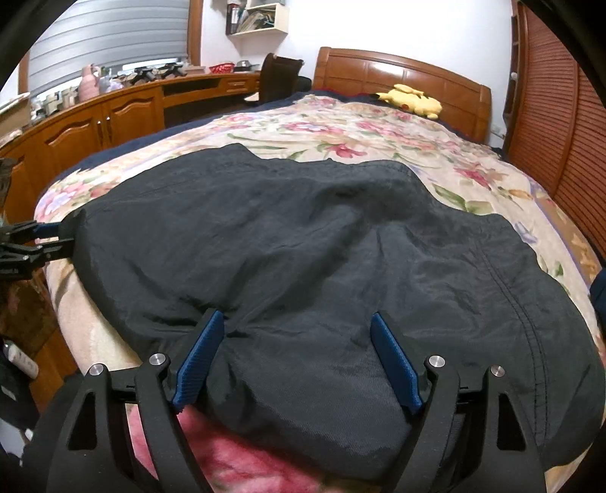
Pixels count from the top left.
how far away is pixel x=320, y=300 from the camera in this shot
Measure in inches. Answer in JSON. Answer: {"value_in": 5}
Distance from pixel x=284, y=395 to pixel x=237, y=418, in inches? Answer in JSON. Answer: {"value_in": 1}
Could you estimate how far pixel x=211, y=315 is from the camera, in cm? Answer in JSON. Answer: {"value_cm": 10}
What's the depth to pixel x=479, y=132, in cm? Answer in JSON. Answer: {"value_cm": 116}
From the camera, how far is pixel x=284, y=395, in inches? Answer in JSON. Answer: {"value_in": 3}
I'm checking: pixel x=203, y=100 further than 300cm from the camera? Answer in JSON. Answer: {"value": false}
